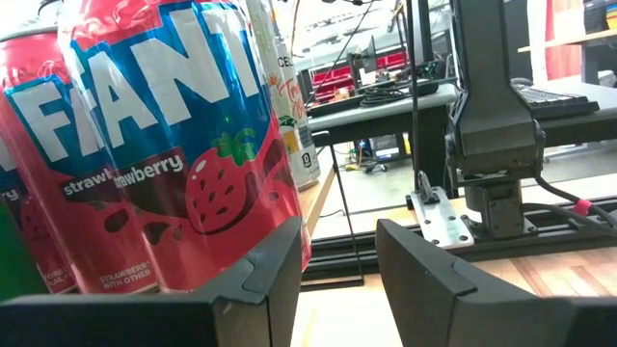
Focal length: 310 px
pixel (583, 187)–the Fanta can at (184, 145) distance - 51.7 cm.
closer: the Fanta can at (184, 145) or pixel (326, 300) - The Fanta can at (184, 145).
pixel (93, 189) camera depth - 13.1 cm.
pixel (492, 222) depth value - 33.9 cm.
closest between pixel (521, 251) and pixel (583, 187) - Pixel (521, 251).
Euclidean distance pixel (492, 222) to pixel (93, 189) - 35.9 cm.
